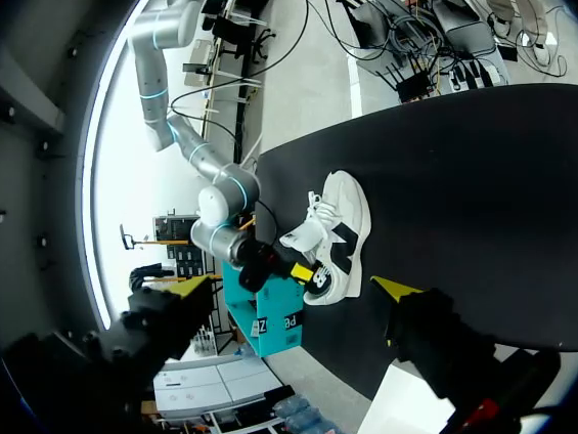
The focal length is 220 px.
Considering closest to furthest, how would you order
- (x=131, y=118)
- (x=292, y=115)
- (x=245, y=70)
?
(x=292, y=115) < (x=131, y=118) < (x=245, y=70)

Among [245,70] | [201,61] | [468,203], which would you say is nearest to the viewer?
[468,203]

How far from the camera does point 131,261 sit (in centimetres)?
269.0

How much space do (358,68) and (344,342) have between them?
1601mm

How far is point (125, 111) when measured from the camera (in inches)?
92.35

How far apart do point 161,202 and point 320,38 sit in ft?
9.98

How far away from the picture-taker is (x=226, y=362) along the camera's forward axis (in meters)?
2.87

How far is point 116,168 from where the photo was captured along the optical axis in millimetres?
2431

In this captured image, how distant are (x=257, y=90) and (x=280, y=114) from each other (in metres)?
1.02

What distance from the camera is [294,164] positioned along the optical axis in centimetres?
66.9

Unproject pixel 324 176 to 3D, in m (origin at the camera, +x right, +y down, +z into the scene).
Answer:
(0.093, -0.104, 0.545)

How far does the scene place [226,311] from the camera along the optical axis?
3.52 m

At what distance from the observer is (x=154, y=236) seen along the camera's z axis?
103.77 inches

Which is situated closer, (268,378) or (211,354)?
(268,378)

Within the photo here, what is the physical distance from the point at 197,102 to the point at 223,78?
0.60 meters

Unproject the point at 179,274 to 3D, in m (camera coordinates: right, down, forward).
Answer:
(-1.530, 0.830, 2.677)

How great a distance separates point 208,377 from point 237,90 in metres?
4.79

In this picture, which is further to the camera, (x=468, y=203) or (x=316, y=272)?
(x=316, y=272)

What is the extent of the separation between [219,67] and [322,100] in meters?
2.67

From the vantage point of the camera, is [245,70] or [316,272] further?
[245,70]

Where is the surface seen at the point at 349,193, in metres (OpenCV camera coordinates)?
(0.119, -0.045, 0.411)

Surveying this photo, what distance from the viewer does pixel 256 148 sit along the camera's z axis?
290.5cm

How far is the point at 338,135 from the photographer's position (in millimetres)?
493
